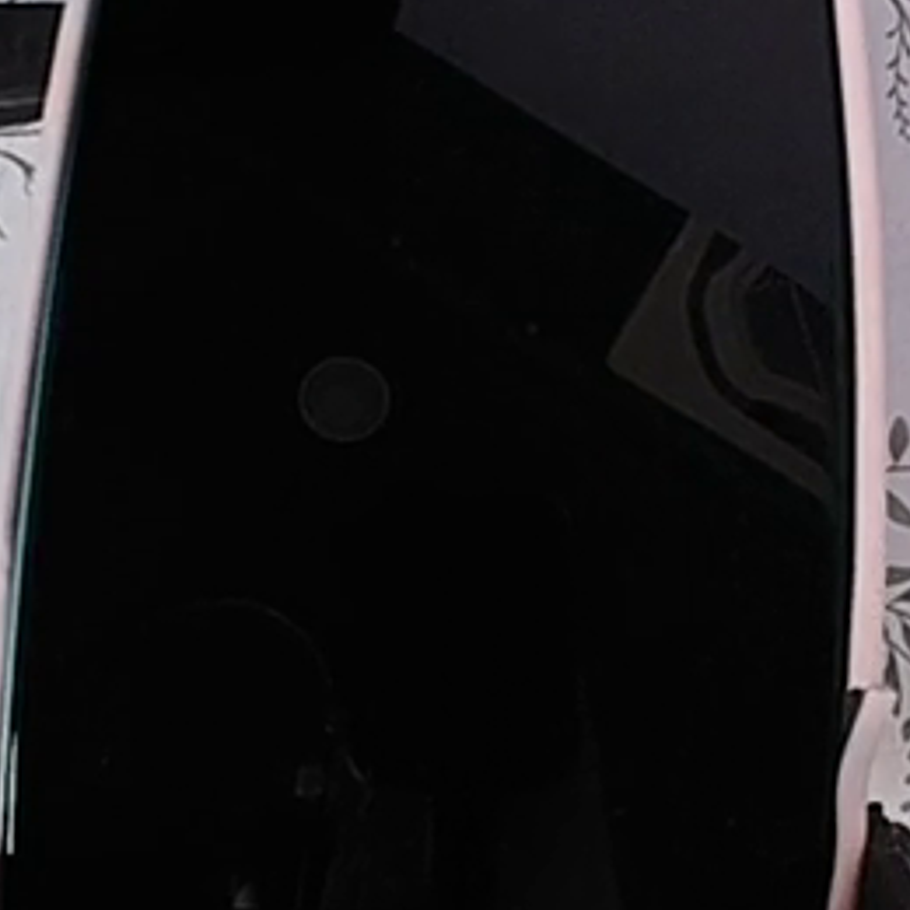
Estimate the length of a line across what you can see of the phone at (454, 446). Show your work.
Physical size ≈ 6.8 cm
Edge pixels: (29, 446), (876, 446)
Size in pixels = 876 - 29 = 847 px
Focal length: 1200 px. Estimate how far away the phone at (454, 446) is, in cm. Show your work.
Distance from the camera = focal length × physical size / size in pixels = 1200 × 6.8 / 847 = 9.6 cm
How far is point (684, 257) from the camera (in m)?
0.095
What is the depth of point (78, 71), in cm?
10.2
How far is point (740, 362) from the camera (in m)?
0.092
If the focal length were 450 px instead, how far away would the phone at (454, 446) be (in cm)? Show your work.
Distance from the camera = focal length × physical size / size in pixels = 450 × 6.8 / 847 = 3.6 cm
